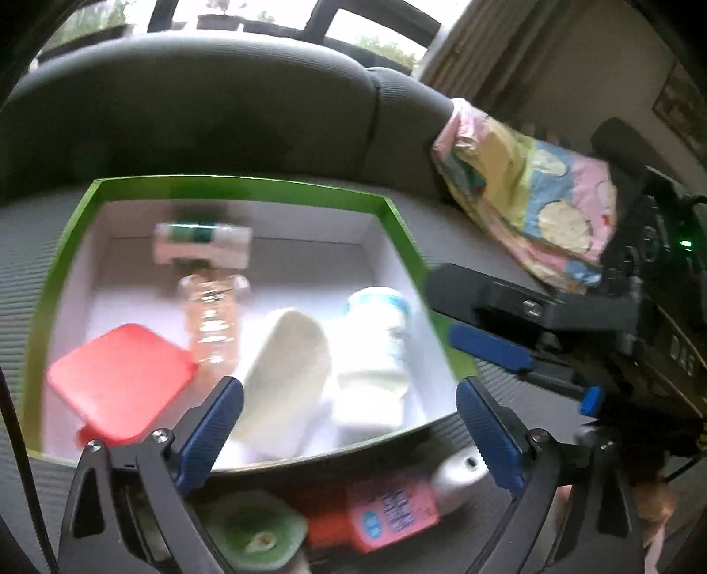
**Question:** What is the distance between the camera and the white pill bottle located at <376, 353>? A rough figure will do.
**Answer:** around 17 cm

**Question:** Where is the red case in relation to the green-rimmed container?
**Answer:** The red case is in the green-rimmed box.

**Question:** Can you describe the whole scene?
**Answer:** An open box with a green rim sits on a grey sofa, holding a red case, a white bottle and a few other small items. Black and blue gripper fingers reach in from the near edge, and another dark gripper device is on the right. A colourful patterned cloth lies on the sofa, and windows are visible behind it.

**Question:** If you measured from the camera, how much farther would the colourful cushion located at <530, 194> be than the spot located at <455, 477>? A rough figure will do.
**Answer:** around 43 cm

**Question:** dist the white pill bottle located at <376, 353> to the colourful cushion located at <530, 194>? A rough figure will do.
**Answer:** around 68 cm

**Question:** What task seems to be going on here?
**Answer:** Sorting small items into a box

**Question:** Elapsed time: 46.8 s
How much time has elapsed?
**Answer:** The elapsed time is 46.8 s.

